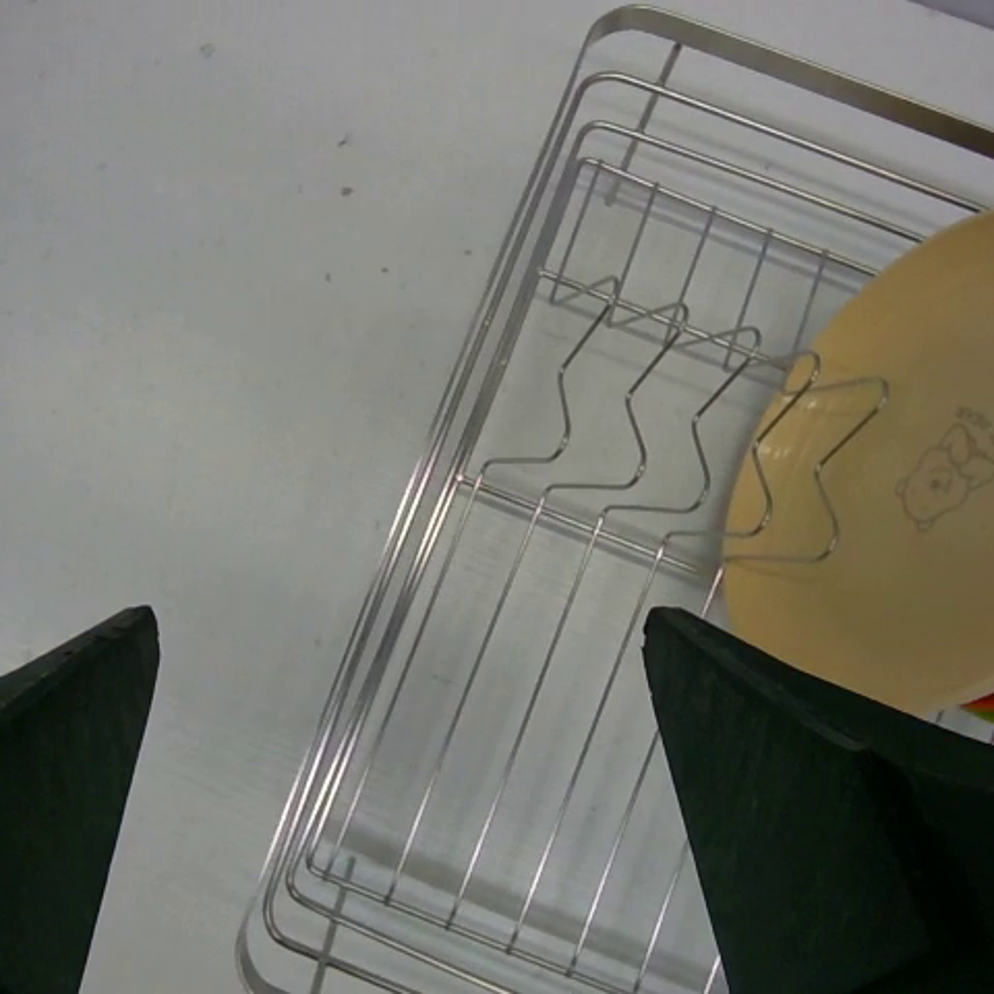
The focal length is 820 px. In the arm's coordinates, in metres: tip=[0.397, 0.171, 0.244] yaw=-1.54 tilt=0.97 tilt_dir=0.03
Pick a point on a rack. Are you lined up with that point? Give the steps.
Rack: pixel (477, 837)
Going straight down, the gripper lands at: (405, 618)
Gap right in the image ≈ 0.033 m
Gap up in the image ≈ -0.105 m
Image right, in the arm's axes = (cos(yaw), sin(yaw)) = (cos(-1.54), sin(-1.54)) = (0.031, -1.000)
Image up, in the arm's axes = (-sin(yaw), cos(yaw)) = (1.000, 0.031)
Move = gap right * image right + gap up * image up = 0.033 * (0.031, -1.000) + (-0.105) * (1.000, 0.031) = (-0.104, -0.036) m
New position = tip + move = (0.397, 0.171) + (-0.104, -0.036) = (0.293, 0.135) m
Distance to move = sqrt((-0.104)^2 + (-0.036)^2) = 0.110 m
Lined up (within 0.02 m)? 0.110 >= 0.02, so no
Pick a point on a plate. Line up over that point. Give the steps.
Plate: pixel (897, 570)
Going straight down, the gripper lands at: (405, 618)
Gap right in the image ≈ 0.187 m
Gap up in the image ≈ 0.016 m
Image right, in the arm's axes = (cos(yaw), sin(yaw)) = (cos(-1.54), sin(-1.54)) = (0.031, -1.000)
Image up, in the arm's axes = (-sin(yaw), cos(yaw)) = (1.000, 0.031)
Move = gap right * image right + gap up * image up = 0.187 * (0.031, -1.000) + 0.016 * (1.000, 0.031) = (0.022, -0.187) m
New position = tip + move = (0.397, 0.171) + (0.022, -0.187) = (0.419, -0.016) m
Distance to move = sqrt(0.022^2 + (-0.187)^2) = 0.188 m
Lined up before moving (within 0.02 m)? 0.188 >= 0.02, so no
